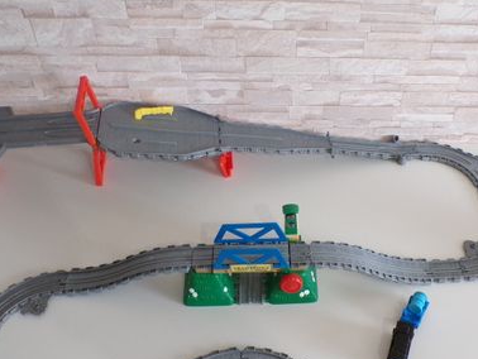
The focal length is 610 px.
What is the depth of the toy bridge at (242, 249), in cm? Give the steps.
Opposite edges: (184, 278), (316, 278)
Physical size ≈ 20.1 cm
Size in the image = 316 - 184 = 132 px
Depth = focal length · physical size / size in the image = 610 · 20.1 / 132 = 92.9 cm
